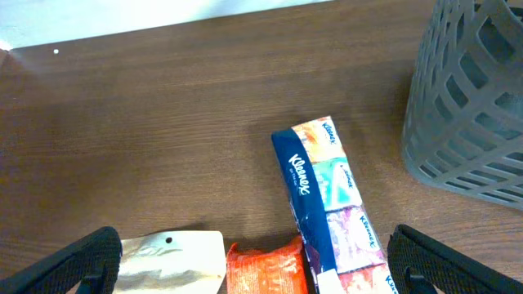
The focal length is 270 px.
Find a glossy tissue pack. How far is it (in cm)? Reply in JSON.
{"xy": [346, 256], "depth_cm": 24.1}
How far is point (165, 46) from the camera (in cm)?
46.8
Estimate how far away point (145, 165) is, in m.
0.37
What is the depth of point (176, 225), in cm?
33.3
